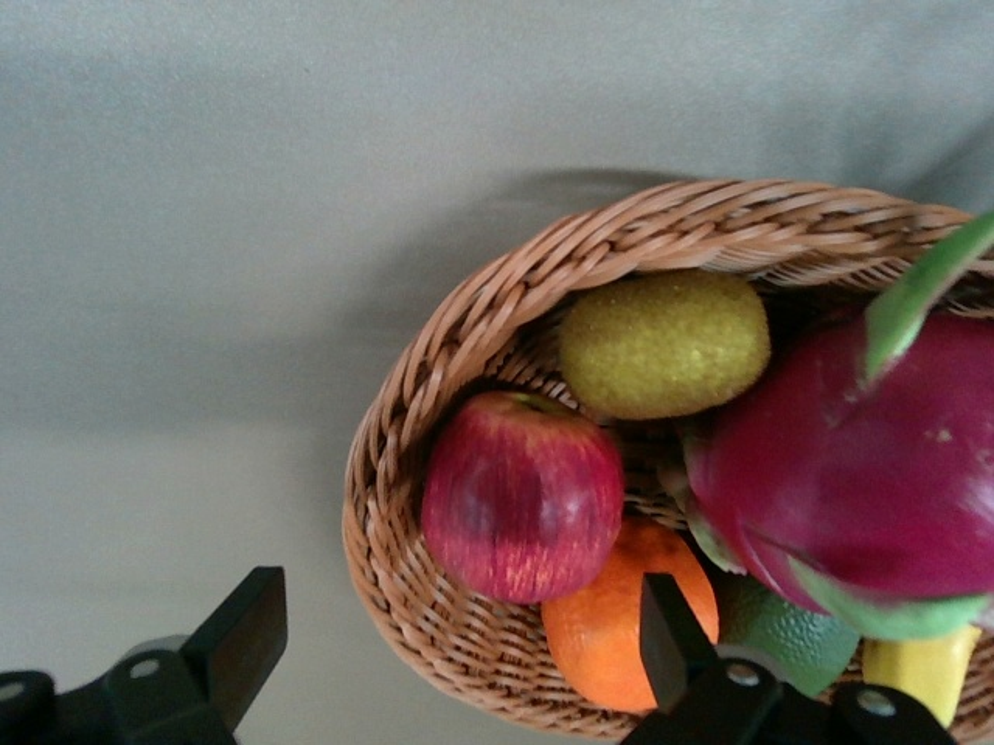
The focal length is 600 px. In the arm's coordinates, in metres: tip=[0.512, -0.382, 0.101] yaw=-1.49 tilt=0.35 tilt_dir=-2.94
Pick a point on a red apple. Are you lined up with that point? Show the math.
Red apple: pixel (522, 495)
Going straight down, the gripper lands at: (464, 540)
Gap right in the image ≈ 0.018 m
Gap up in the image ≈ 0.016 m
Image right, in the arm's axes = (cos(yaw), sin(yaw)) = (cos(-1.49), sin(-1.49)) = (0.081, -0.997)
Image up, in the arm's axes = (-sin(yaw), cos(yaw)) = (0.997, 0.081)
Move = gap right × image right + gap up × image up = 0.018 × (0.081, -0.997) + 0.016 × (0.997, 0.081) = (0.017, -0.017) m
Goal = tip + move = (0.512, -0.382) + (0.017, -0.017) = (0.529, -0.399) m
Distance to move = √(0.017² + (-0.017)²) = 0.024 m
Lined up (within 0.02 m)? 0.024 ≥ 0.02, so no
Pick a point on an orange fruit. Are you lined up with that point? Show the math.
Orange fruit: pixel (622, 630)
Going straight down, the gripper lands at: (464, 540)
Gap right in the image ≈ 0.056 m
Gap up in the image ≈ -0.054 m
Image right, in the arm's axes = (cos(yaw), sin(yaw)) = (cos(-1.49), sin(-1.49)) = (0.081, -0.997)
Image up, in the arm's axes = (-sin(yaw), cos(yaw)) = (0.997, 0.081)
Move = gap right × image right + gap up × image up = 0.056 × (0.081, -0.997) + (-0.054) × (0.997, 0.081) = (-0.049, -0.060) m
Goal = tip + move = (0.512, -0.382) + (-0.049, -0.060) = (0.463, -0.442) m
Distance to move = √((-0.049)² + (-0.060)²) = 0.077 m
Lined up (within 0.02 m)? 0.077 ≥ 0.02, so no
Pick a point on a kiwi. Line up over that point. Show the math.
Kiwi: pixel (665, 343)
Going straight down, the gripper lands at: (464, 540)
Gap right in the image ≈ 0.062 m
Gap up in the image ≈ 0.058 m
Image right, in the arm's axes = (cos(yaw), sin(yaw)) = (cos(-1.49), sin(-1.49)) = (0.081, -0.997)
Image up, in the arm's axes = (-sin(yaw), cos(yaw)) = (0.997, 0.081)
Move = gap right × image right + gap up × image up = 0.062 × (0.081, -0.997) + 0.058 × (0.997, 0.081) = (0.063, -0.057) m
Goal = tip + move = (0.512, -0.382) + (0.063, -0.057) = (0.575, -0.439) m
Distance to move = √(0.063² + (-0.057)²) = 0.085 m
Lined up to begin with (within 0.02 m)? 0.085 ≥ 0.02, so no
